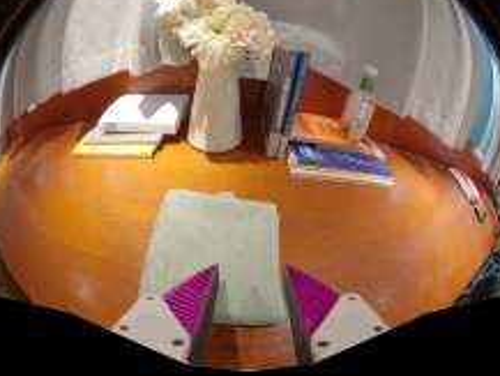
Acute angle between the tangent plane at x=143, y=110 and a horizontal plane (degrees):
8
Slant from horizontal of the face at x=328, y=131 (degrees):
1
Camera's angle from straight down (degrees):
46
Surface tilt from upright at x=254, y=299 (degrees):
89
